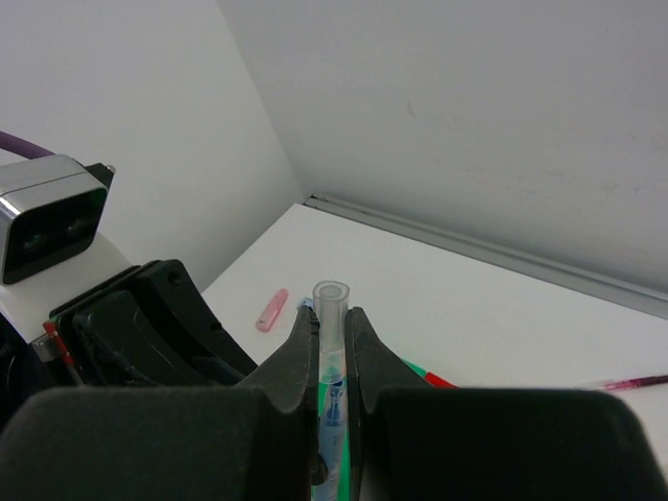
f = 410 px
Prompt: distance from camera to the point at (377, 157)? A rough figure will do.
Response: Depth: 0.76 m.

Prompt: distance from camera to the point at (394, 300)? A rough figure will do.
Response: Depth: 0.65 m.

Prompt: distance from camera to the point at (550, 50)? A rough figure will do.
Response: Depth: 0.46 m.

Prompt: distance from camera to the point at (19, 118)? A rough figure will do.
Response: Depth: 0.59 m.

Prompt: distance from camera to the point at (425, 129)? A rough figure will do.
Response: Depth: 0.65 m.

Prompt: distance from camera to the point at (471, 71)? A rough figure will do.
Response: Depth: 0.53 m.

